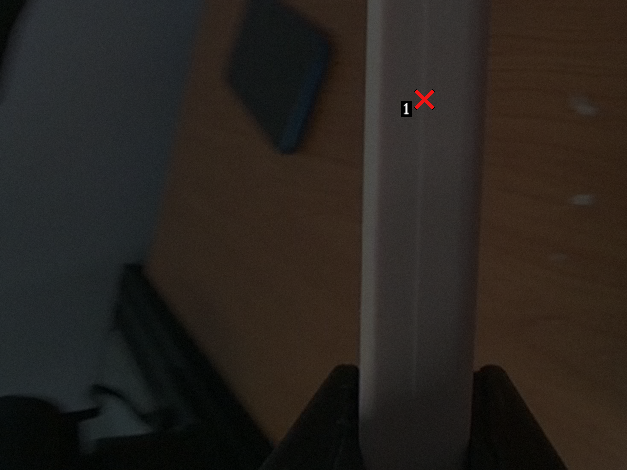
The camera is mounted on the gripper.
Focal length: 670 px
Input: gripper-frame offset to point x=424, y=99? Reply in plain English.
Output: Relative to the gripper's fingertips, point x=424, y=99 is positioned 0 mm to the right, 50 mm up and 12 mm back.
